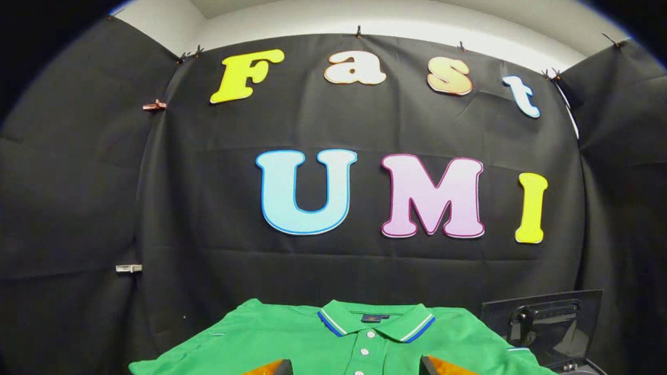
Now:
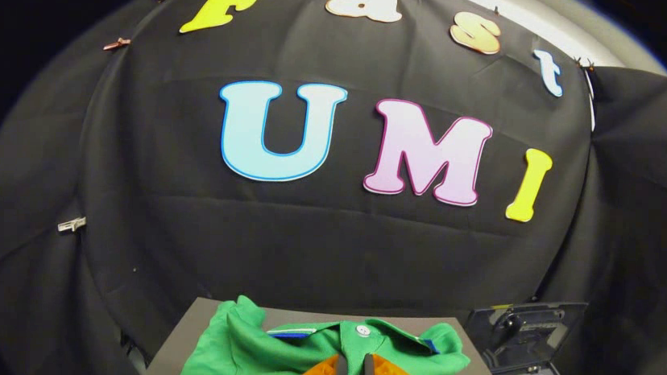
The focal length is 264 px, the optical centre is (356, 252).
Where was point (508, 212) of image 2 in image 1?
[518, 237]
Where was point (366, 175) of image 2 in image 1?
[383, 223]
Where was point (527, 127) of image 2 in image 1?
[515, 155]
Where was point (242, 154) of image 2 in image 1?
[280, 214]
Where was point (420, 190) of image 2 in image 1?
[431, 229]
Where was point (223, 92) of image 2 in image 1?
[258, 160]
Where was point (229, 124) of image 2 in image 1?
[266, 188]
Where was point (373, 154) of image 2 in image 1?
[386, 204]
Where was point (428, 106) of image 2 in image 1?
[424, 155]
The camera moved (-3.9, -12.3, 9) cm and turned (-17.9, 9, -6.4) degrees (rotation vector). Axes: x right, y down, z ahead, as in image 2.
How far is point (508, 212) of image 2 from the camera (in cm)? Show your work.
In image 1: (518, 237)
Lens distortion: too large to triangulate
Depth by eye ≈ 78.3 cm
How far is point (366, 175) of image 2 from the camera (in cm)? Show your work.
In image 1: (383, 223)
Lens distortion: too large to triangulate
Depth by eye ≈ 67.7 cm
